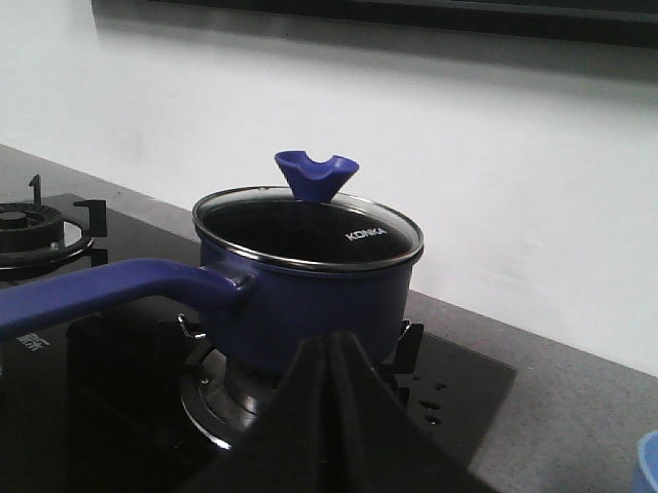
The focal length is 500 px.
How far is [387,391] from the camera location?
8.6cm

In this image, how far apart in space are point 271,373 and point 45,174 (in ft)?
2.527

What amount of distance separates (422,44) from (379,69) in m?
0.057

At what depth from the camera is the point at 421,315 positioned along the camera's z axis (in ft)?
1.849

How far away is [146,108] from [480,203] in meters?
0.555

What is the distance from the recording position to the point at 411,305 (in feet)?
1.916

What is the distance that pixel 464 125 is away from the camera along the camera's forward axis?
0.560 meters

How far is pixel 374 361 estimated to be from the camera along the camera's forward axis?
0.345 m

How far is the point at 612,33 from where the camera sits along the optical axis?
1.393 feet

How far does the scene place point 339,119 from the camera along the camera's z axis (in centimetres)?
63.9

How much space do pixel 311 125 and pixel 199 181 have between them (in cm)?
23.1

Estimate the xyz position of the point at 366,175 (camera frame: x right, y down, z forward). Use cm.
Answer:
(4.3, -7.7, 63.7)

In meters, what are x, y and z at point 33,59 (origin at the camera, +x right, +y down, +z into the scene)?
(-0.553, -0.326, 0.937)

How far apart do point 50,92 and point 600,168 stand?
91.5cm

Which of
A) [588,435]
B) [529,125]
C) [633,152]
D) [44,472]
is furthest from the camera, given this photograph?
[529,125]

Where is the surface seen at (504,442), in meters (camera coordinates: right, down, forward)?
(0.134, 0.161, 0.397)

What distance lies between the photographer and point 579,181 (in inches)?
20.31

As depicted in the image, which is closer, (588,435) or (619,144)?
(588,435)

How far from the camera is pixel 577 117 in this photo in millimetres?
505

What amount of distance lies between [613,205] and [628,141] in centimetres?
6.4

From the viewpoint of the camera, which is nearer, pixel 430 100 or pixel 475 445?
pixel 475 445

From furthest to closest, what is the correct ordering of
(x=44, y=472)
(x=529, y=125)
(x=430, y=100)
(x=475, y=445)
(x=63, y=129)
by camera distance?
(x=63, y=129) > (x=430, y=100) > (x=529, y=125) > (x=475, y=445) > (x=44, y=472)

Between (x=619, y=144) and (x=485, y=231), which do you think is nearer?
(x=619, y=144)
